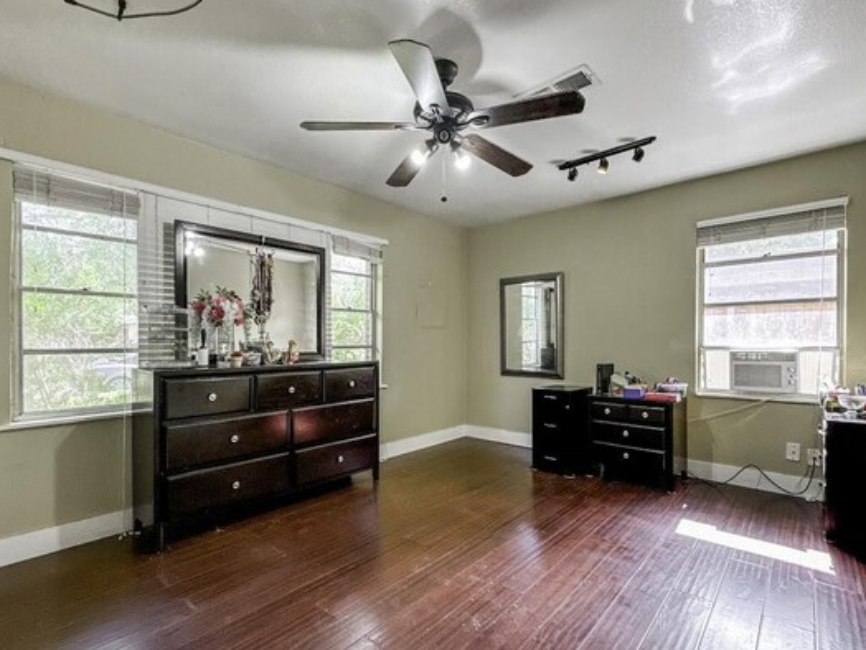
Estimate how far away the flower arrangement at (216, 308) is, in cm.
311.6
